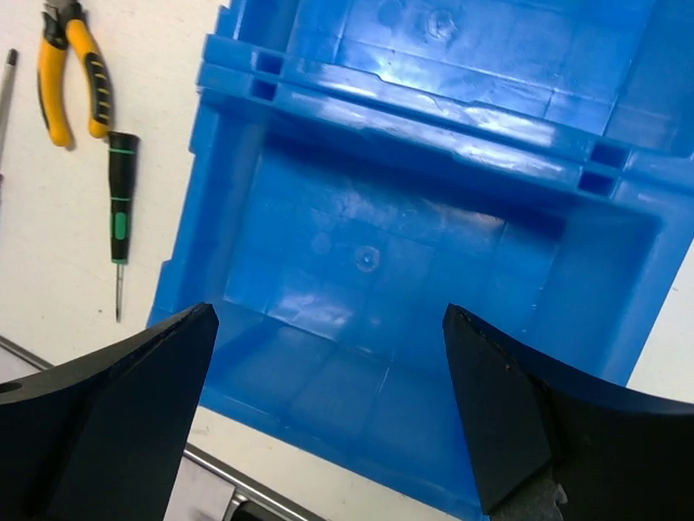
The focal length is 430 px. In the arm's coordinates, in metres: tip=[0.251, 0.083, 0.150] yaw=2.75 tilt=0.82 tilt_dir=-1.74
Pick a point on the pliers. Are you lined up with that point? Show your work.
Pliers: at (66, 29)
Where the gripper would land if lowered straight down: (386, 272)
Gap right in the picture ≈ -0.235 m
Gap up in the picture ≈ 0.171 m
Picture right, in the arm's axes = (cos(yaw), sin(yaw)) = (cos(2.75), sin(2.75)) = (-0.924, 0.382)
Picture up, in the arm's axes = (-sin(yaw), cos(yaw)) = (-0.382, -0.924)
Move = gap right × picture right + gap up × picture up = -0.235 × (-0.924, 0.382) + 0.171 × (-0.382, -0.924) = (0.152, -0.248) m
Target = tip + move = (0.251, 0.083) + (0.152, -0.248) = (0.403, -0.165) m
Distance to move = √(0.152² + (-0.248)²) = 0.291 m
Lined up (within 0.02 m)? 0.291 ≥ 0.02, so no
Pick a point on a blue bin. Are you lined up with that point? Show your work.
Blue bin: at (336, 100)
Where the gripper would land if lowered straight down: (386, 272)
Gap right in the picture ≈ -0.005 m
Gap up in the picture ≈ 0.081 m
Picture right, in the arm's axes = (cos(yaw), sin(yaw)) = (cos(2.75), sin(2.75)) = (-0.924, 0.382)
Picture up, in the arm's axes = (-sin(yaw), cos(yaw)) = (-0.382, -0.924)
Move = gap right × picture right + gap up × picture up = -0.005 × (-0.924, 0.382) + 0.081 × (-0.382, -0.924) = (-0.026, -0.077) m
Target = tip + move = (0.251, 0.083) + (-0.026, -0.077) = (0.225, 0.006) m
Distance to move = √((-0.026)² + (-0.077)²) = 0.081 m
Lined up (within 0.02 m)? 0.081 ≥ 0.02, so no
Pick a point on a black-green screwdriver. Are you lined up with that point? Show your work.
Black-green screwdriver: at (124, 143)
Where the gripper would land if lowered straight down: (386, 272)
Gap right in the picture ≈ -0.190 m
Gap up in the picture ≈ 0.089 m
Picture right, in the arm's axes = (cos(yaw), sin(yaw)) = (cos(2.75), sin(2.75)) = (-0.924, 0.382)
Picture up, in the arm's axes = (-sin(yaw), cos(yaw)) = (-0.382, -0.924)
Move = gap right × picture right + gap up × picture up = -0.190 × (-0.924, 0.382) + 0.089 × (-0.382, -0.924) = (0.142, -0.155) m
Target = tip + move = (0.251, 0.083) + (0.142, -0.155) = (0.393, -0.072) m
Distance to move = √(0.142² + (-0.155)²) = 0.210 m
Lined up (within 0.02 m)? 0.210 ≥ 0.02, so no
